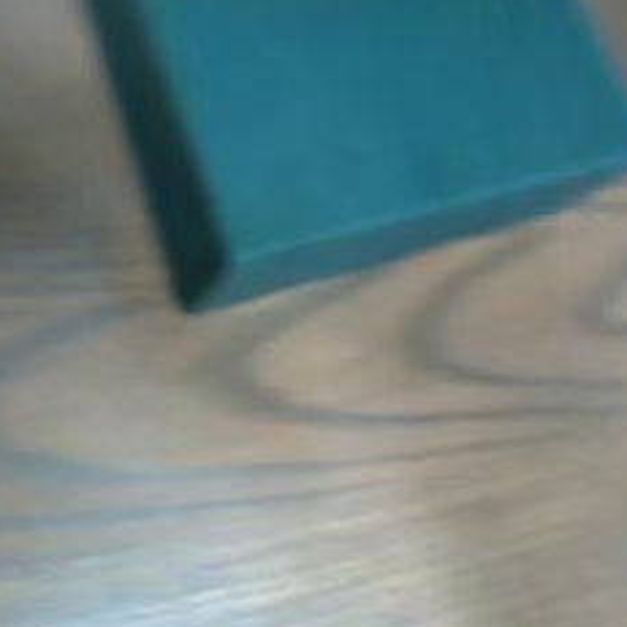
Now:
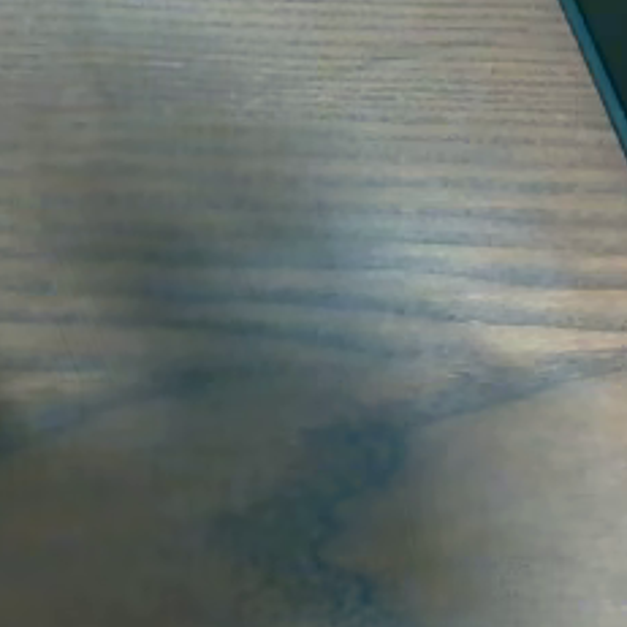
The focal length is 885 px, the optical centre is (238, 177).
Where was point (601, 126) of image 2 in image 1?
[130, 171]
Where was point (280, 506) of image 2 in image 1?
out of view
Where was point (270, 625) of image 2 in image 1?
out of view
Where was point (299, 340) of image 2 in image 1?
out of view
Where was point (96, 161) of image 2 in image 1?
out of view
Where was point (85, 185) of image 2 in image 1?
out of view
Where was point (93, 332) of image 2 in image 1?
out of view
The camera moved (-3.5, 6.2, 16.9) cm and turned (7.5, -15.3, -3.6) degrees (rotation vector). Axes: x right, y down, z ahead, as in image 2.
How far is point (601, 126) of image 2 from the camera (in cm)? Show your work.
Same point in image 1: (130, 171)
Lens distortion: small
With the camera's turn undone = (130, 171) rotated by (-7.5, 15.3, 3.6) degrees = (365, 289)
Disparity in x = 365 - 601 = -236 px
Pixels from centre = 365 - 238 = 127 px
Depth = (focal length * move right - pixels from centre * move ahead) / disparity = (885 * (-3.5) - 127 * 16.9) / (-236) = (-3097.5 - 2146.3) / (-236) = -5243.8 / (-236) = 22.2 cm
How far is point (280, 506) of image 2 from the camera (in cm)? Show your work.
Same point in image 1: out of view, so can't triangulate
Estimated depth ~ 17.3 cm
